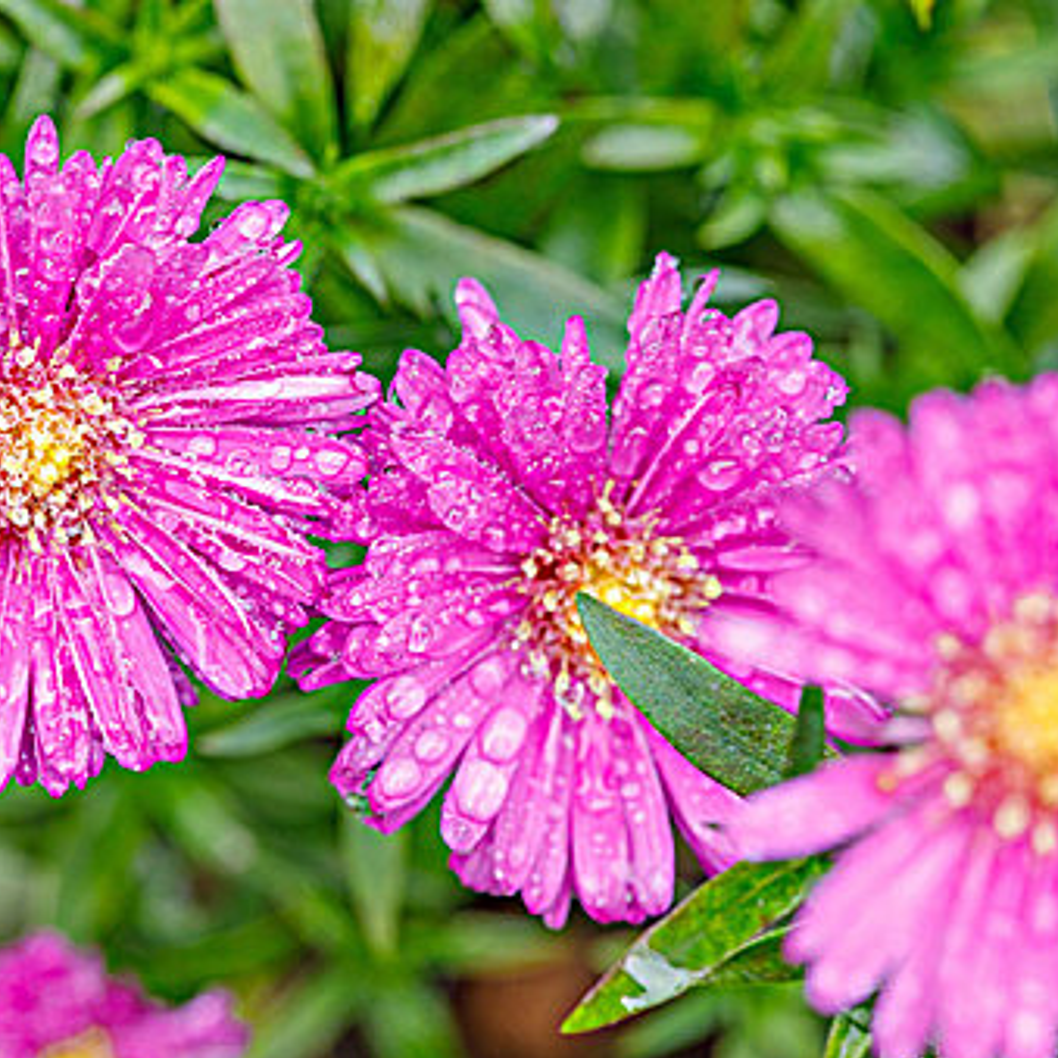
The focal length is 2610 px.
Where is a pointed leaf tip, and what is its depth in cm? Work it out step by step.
Position in the image: (691, 700)
Endpoints: (578, 607), (781, 775)
Span in the image = √((781 - 578)² + (775 - 607)²) = 264 px
Real span ≈ 1.3 cm
Depth = focal length · real span / span in the image = 2610 · 1.3 / 264 = 12.9 cm
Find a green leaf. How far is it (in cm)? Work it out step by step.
Position in the image: (494, 263)
Endpoints: (347, 226), (622, 329)
Span in the image = √((622 - 347)² + (329 - 226)²) = 294 px
Real span ≈ 1.7 cm
Depth = focal length · real span / span in the image = 2610 · 1.7 / 294 = 15.1 cm
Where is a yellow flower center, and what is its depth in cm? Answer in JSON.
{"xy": [1050, 725], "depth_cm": 11.8}
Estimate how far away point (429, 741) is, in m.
0.13
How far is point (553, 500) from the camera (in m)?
0.14
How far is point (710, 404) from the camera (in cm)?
13.2
